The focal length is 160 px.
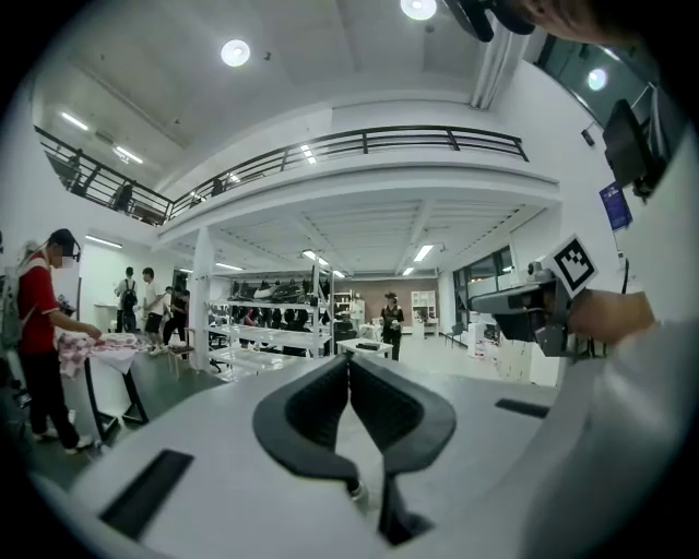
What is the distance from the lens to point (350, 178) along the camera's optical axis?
173.1 cm

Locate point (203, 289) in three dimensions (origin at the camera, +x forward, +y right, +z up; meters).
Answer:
(2.111, -2.274, -0.221)

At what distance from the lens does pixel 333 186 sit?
1.76 m

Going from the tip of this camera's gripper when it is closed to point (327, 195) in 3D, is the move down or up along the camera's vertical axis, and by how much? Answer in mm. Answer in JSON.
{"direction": "up", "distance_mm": 965}

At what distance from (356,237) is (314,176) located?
1948 mm

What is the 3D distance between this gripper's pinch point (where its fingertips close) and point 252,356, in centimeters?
275.3

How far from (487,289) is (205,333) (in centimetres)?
639.0

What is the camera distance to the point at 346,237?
11.827ft

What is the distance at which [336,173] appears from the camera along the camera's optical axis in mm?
1736

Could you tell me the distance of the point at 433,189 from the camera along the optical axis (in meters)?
1.56

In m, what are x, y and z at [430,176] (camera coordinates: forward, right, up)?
(1.547, 0.915, 1.102)

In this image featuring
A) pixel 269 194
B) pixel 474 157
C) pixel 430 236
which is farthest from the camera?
pixel 430 236

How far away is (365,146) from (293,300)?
2.30m

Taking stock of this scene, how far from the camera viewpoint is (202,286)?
6.897ft

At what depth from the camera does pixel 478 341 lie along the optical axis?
3.24m

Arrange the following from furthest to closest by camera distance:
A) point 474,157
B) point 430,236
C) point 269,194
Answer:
point 430,236 > point 269,194 > point 474,157

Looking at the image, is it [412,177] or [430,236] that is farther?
[430,236]

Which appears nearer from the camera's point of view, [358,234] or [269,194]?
[269,194]

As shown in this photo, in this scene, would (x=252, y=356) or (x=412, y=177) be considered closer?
(x=412, y=177)

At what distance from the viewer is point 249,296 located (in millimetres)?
1993

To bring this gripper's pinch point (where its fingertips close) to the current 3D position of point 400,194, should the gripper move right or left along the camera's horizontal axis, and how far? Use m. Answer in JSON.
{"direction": "right", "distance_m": 0.582}

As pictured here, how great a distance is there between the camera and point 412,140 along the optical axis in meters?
1.89

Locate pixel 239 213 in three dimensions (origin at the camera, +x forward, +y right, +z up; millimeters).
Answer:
(2022, -1539, 892)

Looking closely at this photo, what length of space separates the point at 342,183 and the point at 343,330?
8.762 ft

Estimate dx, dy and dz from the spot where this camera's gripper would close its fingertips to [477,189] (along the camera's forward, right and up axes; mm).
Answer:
(1330, 1447, 1026)

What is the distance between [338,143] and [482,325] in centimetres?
496.1

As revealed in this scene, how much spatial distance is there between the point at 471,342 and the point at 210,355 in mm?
5505
